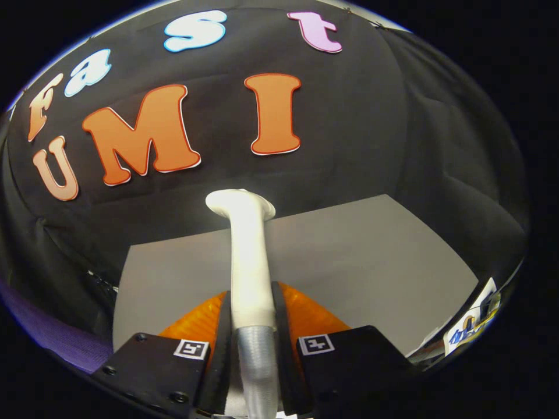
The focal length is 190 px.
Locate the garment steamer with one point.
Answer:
(248, 262)

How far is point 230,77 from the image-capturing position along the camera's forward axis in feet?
1.463

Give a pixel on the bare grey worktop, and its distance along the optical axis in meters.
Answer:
(371, 262), 0.248 meters

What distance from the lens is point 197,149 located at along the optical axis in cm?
54.6

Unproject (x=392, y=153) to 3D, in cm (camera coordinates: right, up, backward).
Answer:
(55.1, 31.0, -76.5)

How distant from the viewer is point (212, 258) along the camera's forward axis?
26.3cm

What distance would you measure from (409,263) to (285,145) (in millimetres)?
570

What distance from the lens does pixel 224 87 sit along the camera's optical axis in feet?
1.507

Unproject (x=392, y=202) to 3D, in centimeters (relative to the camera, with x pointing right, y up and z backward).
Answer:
(27.2, 2.1, -40.2)

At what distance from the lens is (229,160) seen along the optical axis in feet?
2.002

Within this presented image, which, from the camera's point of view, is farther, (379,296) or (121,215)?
(121,215)

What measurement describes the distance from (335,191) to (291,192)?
20.9 cm

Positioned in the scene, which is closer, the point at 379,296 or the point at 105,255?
the point at 379,296

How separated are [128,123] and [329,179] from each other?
2.603 feet

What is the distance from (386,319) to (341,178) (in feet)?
2.335

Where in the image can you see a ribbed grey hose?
[258, 367]

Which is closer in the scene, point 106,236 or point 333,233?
point 333,233

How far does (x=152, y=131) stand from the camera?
0.448m

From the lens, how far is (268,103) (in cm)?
54.0

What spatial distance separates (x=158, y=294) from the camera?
0.193 metres
